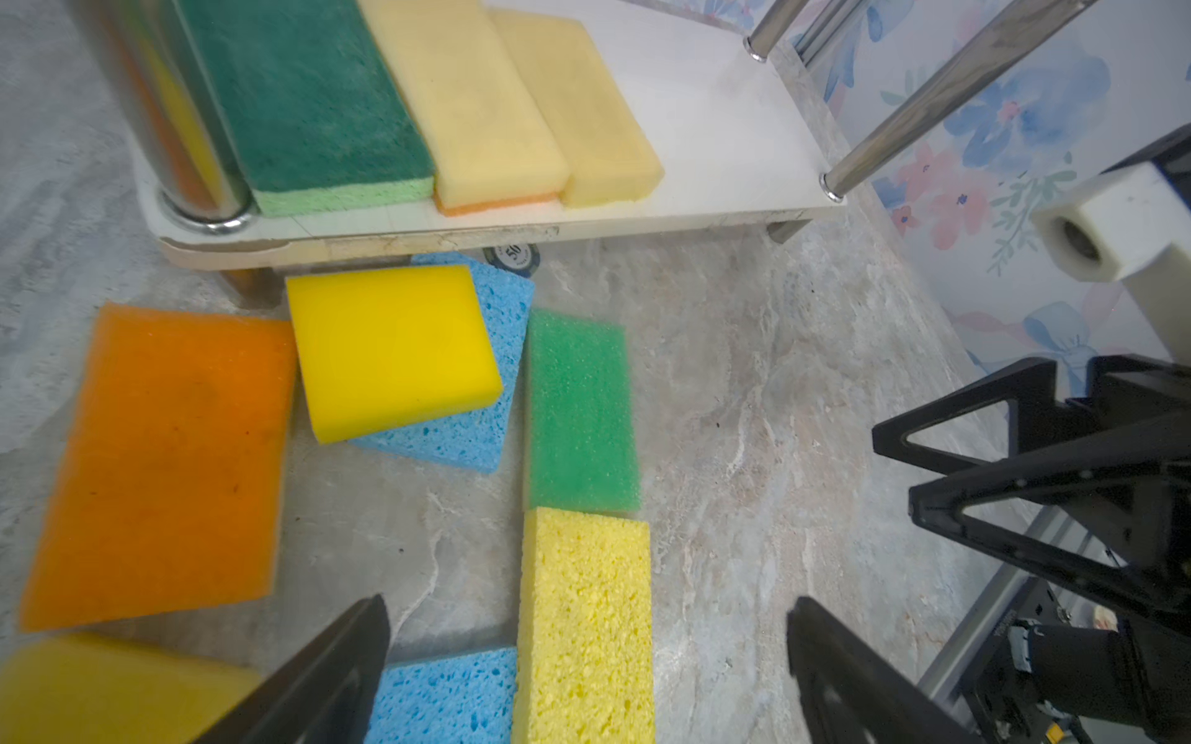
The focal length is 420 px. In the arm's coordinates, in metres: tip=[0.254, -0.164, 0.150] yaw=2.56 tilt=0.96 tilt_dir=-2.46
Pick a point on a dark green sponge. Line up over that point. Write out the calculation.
Dark green sponge: pixel (580, 451)
Spot straight below the gripper: (470, 603)
Gap right in the image ≈ 0.052 m
Gap up in the image ≈ 0.075 m
Image right, in the arm's axes = (cos(yaw), sin(yaw)) = (cos(2.56), sin(2.56)) = (-0.836, 0.549)
Image up, in the arm's axes = (-sin(yaw), cos(yaw)) = (-0.549, -0.836)
Move = gap right * image right + gap up * image up = 0.052 * (-0.836, 0.549) + 0.075 * (-0.549, -0.836) = (-0.085, -0.034) m
Goal = tip + move = (0.254, -0.164) + (-0.085, -0.034) = (0.169, -0.198) m
Distance to move = sqrt((-0.085)^2 + (-0.034)^2) = 0.092 m
Lined up to begin with (within 0.02 m)? 0.092 >= 0.02, so no
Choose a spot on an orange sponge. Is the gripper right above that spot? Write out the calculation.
Orange sponge: pixel (159, 535)
Spot straight below the gripper: (470, 603)
Gap right in the image ≈ -0.123 m
Gap up in the image ≈ 0.025 m
Image right, in the arm's axes = (cos(yaw), sin(yaw)) = (cos(2.56), sin(2.56)) = (-0.836, 0.549)
Image up, in the arm's axes = (-sin(yaw), cos(yaw)) = (-0.549, -0.836)
Move = gap right * image right + gap up * image up = -0.123 * (-0.836, 0.549) + 0.025 * (-0.549, -0.836) = (0.089, -0.088) m
Goal = tip + move = (0.254, -0.164) + (0.089, -0.088) = (0.343, -0.252) m
Distance to move = sqrt(0.089^2 + (-0.088)^2) = 0.125 m
Lined up (within 0.02 m)? 0.125 >= 0.02, so no
